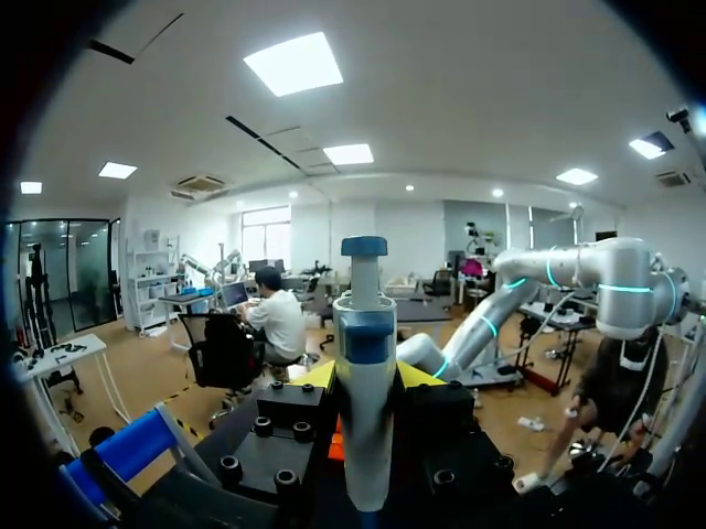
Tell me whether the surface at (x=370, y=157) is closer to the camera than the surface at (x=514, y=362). no
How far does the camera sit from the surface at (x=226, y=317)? That's 1.23 metres.
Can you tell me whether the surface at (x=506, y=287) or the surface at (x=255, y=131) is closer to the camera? The surface at (x=506, y=287), it seems.
